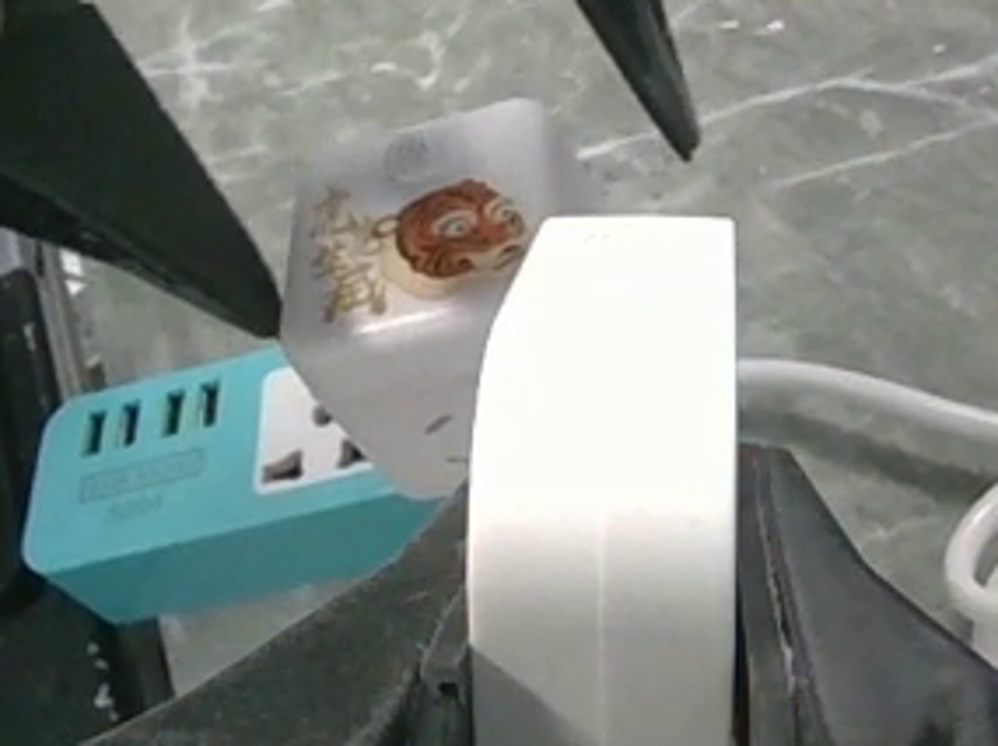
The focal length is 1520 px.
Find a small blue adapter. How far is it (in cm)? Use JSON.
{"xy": [215, 499], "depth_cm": 35.0}
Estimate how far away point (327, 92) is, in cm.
46.7
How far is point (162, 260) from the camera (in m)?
0.275
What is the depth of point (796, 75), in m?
0.416
